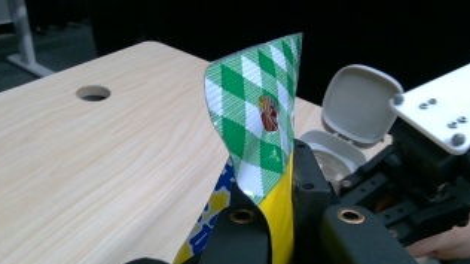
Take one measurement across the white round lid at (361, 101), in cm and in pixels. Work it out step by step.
Actual size: about 7.7 cm
Endpoints: (345, 135), (377, 71)
Size in pixels = sqrt((377 - 345)^2 + (135 - 71)^2) = 72 px
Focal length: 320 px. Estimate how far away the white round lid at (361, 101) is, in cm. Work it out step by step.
Depth = focal length * actual size / size in pixels = 320 * 7.7 / 72 = 34.2 cm
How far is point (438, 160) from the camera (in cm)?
19.0
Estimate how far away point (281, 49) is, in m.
0.082
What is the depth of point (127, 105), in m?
0.497
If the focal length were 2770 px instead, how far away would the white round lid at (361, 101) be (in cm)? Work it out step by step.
Depth = focal length * actual size / size in pixels = 2770 * 7.7 / 72 = 296.2 cm
